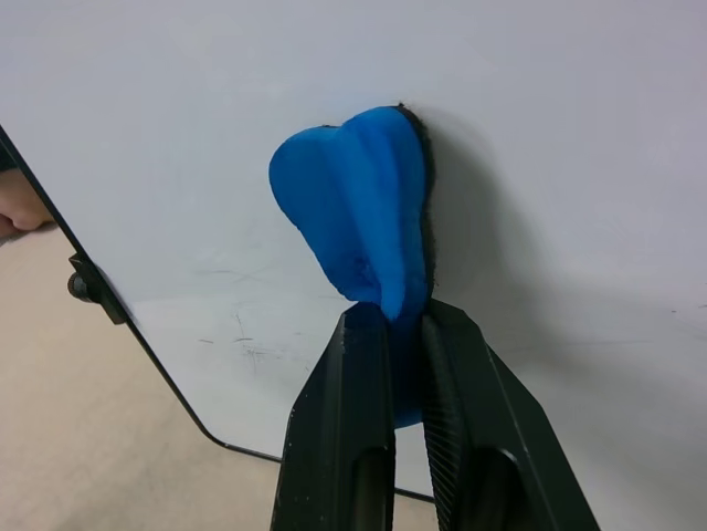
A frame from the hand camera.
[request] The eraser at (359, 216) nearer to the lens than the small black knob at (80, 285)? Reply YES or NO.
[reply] YES
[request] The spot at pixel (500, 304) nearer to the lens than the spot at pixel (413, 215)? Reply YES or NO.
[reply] NO
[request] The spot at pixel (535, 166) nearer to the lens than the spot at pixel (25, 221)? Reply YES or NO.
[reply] YES
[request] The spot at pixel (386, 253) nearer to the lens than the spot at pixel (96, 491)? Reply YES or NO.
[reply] YES
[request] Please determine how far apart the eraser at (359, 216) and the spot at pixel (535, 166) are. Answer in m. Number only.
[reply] 0.034
